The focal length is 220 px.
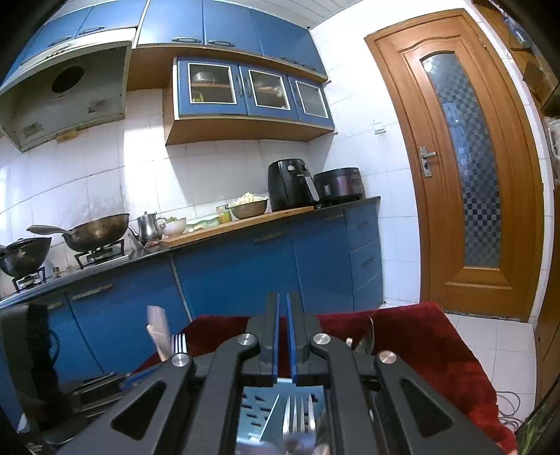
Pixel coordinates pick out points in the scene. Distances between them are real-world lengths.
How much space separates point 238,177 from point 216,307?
857 millimetres

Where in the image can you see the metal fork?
(302, 428)

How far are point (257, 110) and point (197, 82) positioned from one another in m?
0.356

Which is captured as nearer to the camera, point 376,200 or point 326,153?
point 376,200

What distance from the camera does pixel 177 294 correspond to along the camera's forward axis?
599 millimetres

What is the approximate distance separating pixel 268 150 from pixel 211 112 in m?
0.610

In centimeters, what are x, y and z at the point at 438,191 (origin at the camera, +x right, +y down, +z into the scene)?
(90.7, -29.3, 96.6)

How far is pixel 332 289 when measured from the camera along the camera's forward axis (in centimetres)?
104.5

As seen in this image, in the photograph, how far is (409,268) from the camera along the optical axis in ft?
4.055

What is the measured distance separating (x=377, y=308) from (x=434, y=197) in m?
0.852

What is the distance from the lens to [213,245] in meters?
0.673

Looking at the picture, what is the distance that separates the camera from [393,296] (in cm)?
136.8

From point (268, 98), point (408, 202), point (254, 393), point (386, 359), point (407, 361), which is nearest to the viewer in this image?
point (386, 359)

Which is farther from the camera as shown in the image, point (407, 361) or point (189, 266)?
point (189, 266)

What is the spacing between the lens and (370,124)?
116.5cm

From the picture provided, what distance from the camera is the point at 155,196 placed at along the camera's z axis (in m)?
0.972

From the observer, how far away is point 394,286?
134.7 centimetres

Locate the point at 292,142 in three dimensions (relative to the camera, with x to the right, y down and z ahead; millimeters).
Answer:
(90, -765, 1518)
